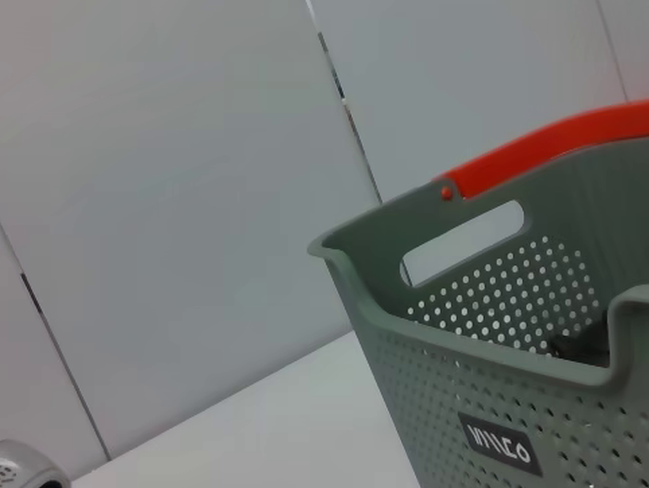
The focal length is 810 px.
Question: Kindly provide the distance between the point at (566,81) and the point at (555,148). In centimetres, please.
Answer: 7.8 centimetres.

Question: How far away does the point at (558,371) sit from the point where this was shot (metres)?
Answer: 0.322 metres.

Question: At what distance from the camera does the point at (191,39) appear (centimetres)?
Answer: 85.2 centimetres.

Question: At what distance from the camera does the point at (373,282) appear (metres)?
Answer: 0.555 metres.

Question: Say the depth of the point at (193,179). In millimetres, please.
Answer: 867 millimetres.

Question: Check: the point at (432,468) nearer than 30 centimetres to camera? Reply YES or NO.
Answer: NO.

